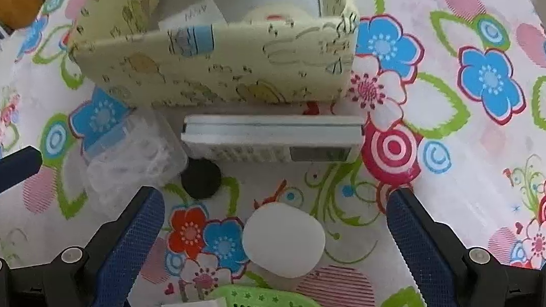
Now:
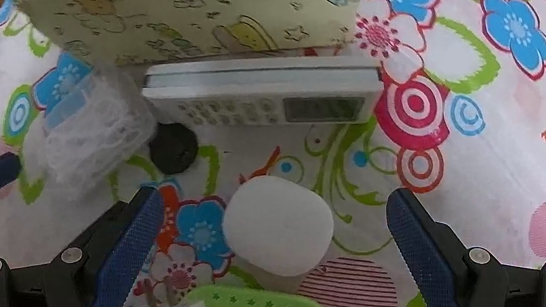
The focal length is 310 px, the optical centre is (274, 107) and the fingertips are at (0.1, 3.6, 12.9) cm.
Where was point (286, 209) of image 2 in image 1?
[290, 227]
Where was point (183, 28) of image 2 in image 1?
[212, 85]
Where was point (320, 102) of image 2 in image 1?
[318, 148]
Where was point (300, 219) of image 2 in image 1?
[300, 236]
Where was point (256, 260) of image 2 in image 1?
[266, 265]
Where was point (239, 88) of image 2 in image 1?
[257, 138]
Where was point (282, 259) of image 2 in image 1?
[285, 265]
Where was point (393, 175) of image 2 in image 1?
[373, 203]
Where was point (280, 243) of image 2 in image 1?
[284, 252]
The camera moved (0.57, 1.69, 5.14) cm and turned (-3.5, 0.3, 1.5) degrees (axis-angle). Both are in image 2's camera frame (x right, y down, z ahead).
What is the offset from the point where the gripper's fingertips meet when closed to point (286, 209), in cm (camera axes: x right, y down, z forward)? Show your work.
In image 1: (290, 227)
Lens distortion: small
Corrected for the turn = (290, 227) rotated by (3.5, -0.3, -1.5) degrees = (291, 205)
Shift in x = 291 - 286 = 5 px, too small to triangulate
Depth by eye: about 14.6 cm
Right of the camera: about 0.6 cm
Down from the camera: about 5.0 cm
Offset = (right, down, depth) - fingertips = (0.6, 5.0, 14.6) - (0.1, 3.6, 12.9) = (0.5, 1.4, 1.7) cm
If I closed now, would that point be between the fingertips? maybe
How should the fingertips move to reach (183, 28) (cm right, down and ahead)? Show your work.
In image 1: (212, 85)
Lens distortion: too large to triangulate
Depth by eye: about 16.7 cm
Right of the camera: about -5.2 cm
Down from the camera: about -4.5 cm
Offset = (right, down, depth) - fingertips = (-5.2, -4.5, 16.7) - (0.1, 3.6, 12.9) = (-5.3, -8.1, 3.8) cm
If I closed now, would that point be between the fingertips? no
